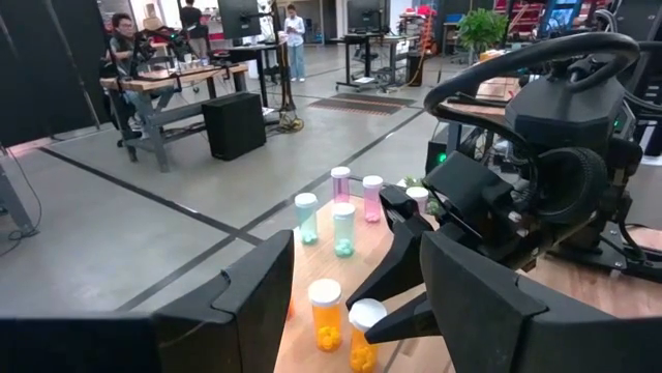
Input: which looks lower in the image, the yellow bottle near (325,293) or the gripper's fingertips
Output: the yellow bottle near (325,293)
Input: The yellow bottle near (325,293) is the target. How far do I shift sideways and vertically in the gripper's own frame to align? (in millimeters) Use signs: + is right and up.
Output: [-17, -115]
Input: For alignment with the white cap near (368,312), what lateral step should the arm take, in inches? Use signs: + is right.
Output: 0.6
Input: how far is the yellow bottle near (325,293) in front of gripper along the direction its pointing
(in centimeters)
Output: 12.8
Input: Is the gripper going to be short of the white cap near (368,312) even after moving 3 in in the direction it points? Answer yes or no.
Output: yes
